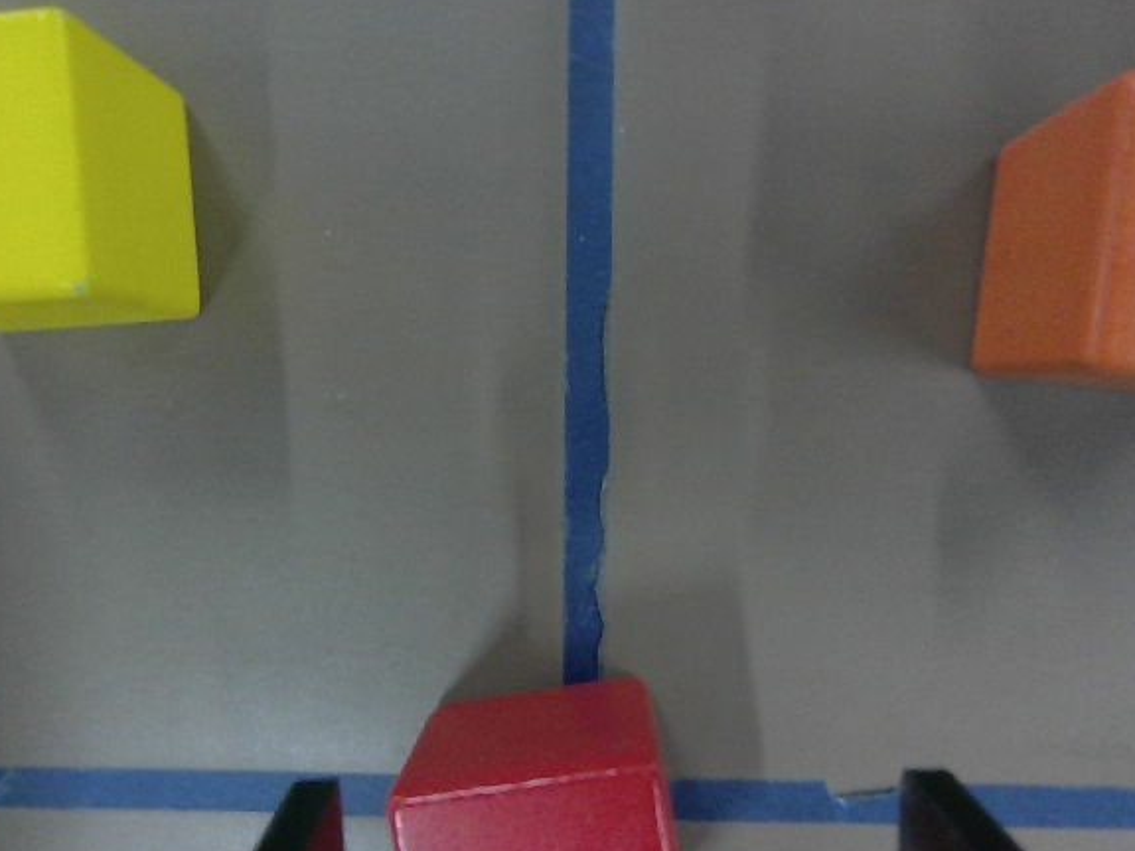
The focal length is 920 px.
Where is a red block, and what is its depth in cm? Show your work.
Position in the image: (531, 818)
Opposite edges: (396, 845), (670, 806)
Size in pixels = √((670 - 396)² + (845 - 806)²) = 277 px
Physical size ≈ 4.8 cm
Depth = focal length × physical size / size in pixels = 920 × 4.8 / 277 = 15.9 cm
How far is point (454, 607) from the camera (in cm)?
20.8
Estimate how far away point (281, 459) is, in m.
0.21
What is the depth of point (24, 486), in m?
0.21
